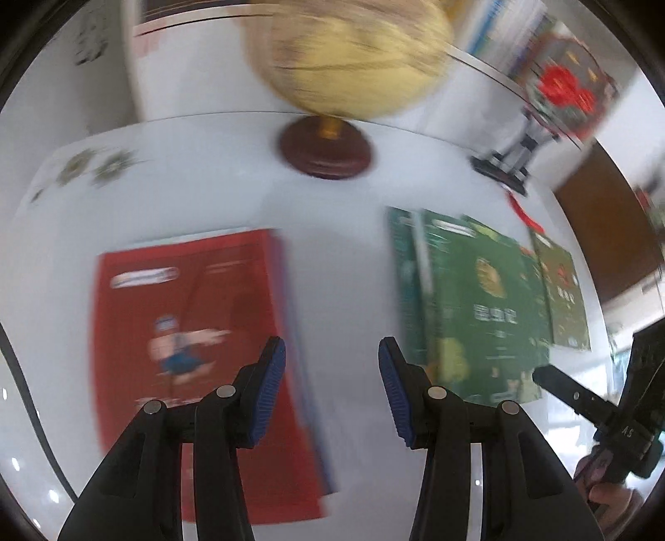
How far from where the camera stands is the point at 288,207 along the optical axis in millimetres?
266

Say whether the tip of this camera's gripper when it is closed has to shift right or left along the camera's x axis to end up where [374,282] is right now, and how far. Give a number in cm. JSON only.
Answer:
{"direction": "right", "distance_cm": 4.3}

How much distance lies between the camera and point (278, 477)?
13.1 cm

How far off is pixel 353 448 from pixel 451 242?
0.759 feet

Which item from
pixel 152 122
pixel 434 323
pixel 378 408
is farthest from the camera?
pixel 152 122

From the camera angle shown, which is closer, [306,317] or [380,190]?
[306,317]

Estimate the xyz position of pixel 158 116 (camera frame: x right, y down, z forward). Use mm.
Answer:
(-293, -273, 297)

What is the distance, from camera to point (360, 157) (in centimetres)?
30.7

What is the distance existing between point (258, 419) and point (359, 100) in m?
0.231

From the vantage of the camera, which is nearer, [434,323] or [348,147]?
[434,323]

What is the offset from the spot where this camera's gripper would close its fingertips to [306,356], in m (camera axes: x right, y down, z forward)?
(-0.019, 0.030, 0.074)

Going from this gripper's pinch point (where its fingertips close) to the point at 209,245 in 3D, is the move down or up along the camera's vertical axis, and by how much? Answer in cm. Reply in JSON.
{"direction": "up", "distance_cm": 6.1}

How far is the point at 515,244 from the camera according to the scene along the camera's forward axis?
0.296 metres

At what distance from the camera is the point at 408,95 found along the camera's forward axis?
17.7 cm

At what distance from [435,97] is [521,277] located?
12.80 inches

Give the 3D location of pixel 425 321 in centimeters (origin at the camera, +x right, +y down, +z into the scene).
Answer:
(8.9, 4.2, 22.6)

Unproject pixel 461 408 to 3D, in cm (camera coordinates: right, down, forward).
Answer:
(4.2, 4.1, 6.6)

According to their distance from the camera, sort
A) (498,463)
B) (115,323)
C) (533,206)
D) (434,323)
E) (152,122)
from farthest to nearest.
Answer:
(533,206) → (152,122) → (434,323) → (115,323) → (498,463)

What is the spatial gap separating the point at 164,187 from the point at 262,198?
0.420 ft

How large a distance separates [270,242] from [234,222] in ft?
0.215

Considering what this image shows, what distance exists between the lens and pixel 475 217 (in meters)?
0.333

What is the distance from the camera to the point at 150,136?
0.282m

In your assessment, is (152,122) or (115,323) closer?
(115,323)

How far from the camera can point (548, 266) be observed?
329 mm

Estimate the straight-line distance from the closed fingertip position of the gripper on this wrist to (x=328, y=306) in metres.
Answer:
0.097

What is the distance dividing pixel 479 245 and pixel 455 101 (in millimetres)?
286

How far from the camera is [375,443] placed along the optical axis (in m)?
0.181
